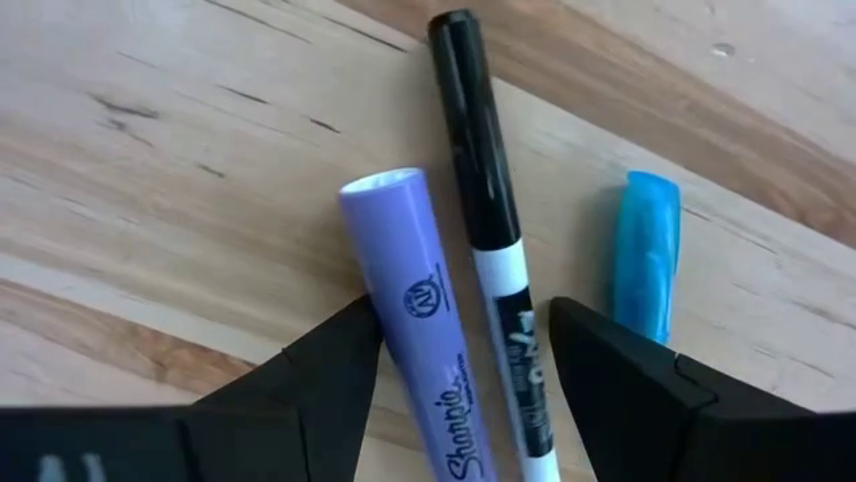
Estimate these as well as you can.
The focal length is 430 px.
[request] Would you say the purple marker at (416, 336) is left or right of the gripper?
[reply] left
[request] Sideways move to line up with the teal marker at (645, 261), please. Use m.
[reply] 0.036m to the right
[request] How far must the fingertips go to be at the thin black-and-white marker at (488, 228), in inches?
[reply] 1.2in
